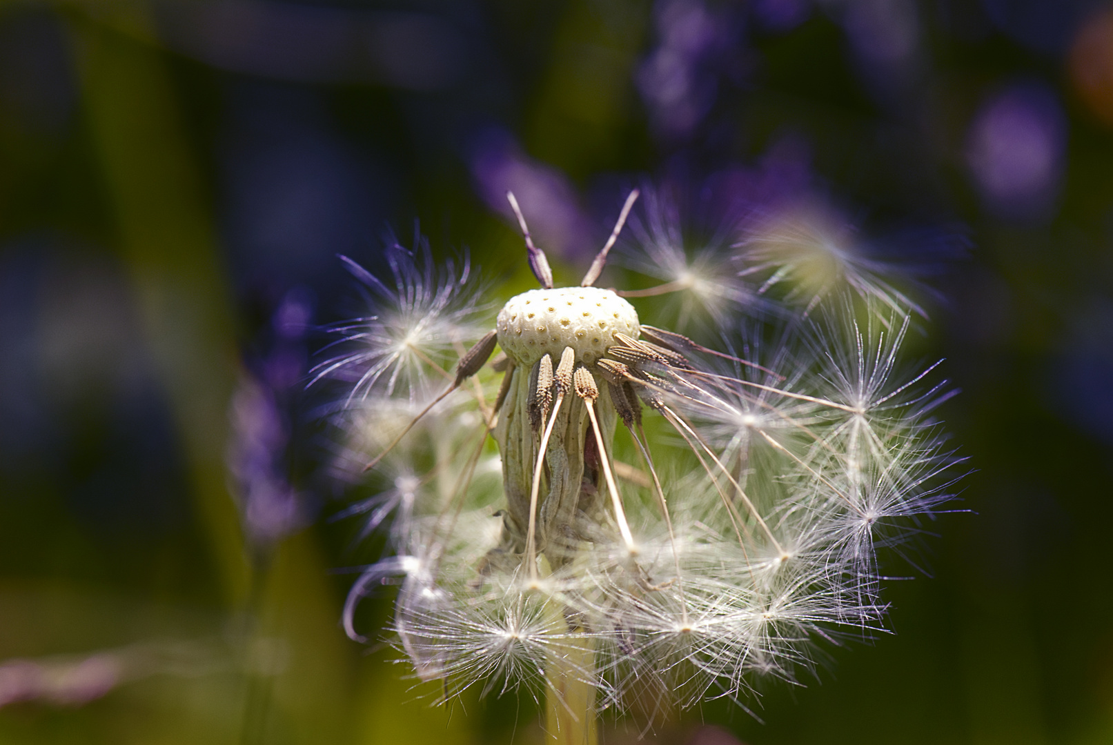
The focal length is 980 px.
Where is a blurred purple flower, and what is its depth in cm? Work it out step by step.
Location: (268, 430)
Opposite edges: (257, 543), (290, 292)
Size in the image = √((290 - 257)² + (543 - 292)²) = 253 px
Physical size ≈ 2.1 cm
Depth = focal length · physical size / size in the image = 980 · 2.1 / 253 = 8.1 cm
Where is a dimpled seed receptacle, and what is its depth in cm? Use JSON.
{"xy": [563, 323], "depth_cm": 6.0}
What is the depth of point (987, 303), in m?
0.121
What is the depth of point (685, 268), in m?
0.086
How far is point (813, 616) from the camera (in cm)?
6.6
